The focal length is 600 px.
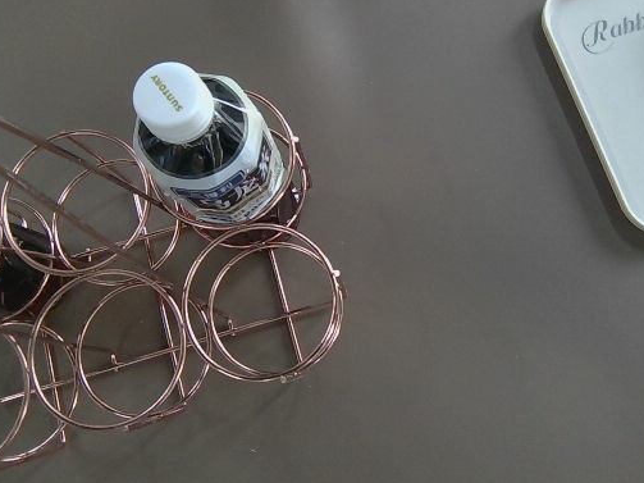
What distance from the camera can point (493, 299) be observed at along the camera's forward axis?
43.4 cm

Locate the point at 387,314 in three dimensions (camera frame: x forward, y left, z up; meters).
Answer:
(0.438, -0.048, -0.054)

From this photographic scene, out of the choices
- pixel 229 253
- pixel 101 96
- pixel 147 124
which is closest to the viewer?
pixel 147 124

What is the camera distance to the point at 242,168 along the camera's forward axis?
0.940 ft

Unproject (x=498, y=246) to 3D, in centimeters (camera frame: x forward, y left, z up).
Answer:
(44.1, -13.3, -0.4)

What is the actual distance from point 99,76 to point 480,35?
1.030ft

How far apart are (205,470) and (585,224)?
329mm

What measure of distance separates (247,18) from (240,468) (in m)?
0.351

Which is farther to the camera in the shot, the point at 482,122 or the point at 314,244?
the point at 482,122

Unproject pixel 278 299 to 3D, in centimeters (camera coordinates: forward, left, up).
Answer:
(44.6, 3.2, -4.3)

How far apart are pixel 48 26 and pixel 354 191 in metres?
0.295

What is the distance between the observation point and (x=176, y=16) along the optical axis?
19.68 inches

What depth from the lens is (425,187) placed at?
1.491 feet

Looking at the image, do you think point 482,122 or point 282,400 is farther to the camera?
point 482,122

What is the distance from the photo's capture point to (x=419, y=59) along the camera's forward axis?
47.6cm

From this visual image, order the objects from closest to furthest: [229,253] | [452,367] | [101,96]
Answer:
1. [452,367]
2. [229,253]
3. [101,96]

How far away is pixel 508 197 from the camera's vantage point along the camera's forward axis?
44.8 cm

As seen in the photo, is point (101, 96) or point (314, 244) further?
point (101, 96)

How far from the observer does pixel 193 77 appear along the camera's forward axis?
249 millimetres

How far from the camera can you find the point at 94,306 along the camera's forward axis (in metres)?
0.455

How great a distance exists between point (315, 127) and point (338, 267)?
113 mm

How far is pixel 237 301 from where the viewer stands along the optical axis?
1.469 ft

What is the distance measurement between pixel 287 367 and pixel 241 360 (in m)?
0.034
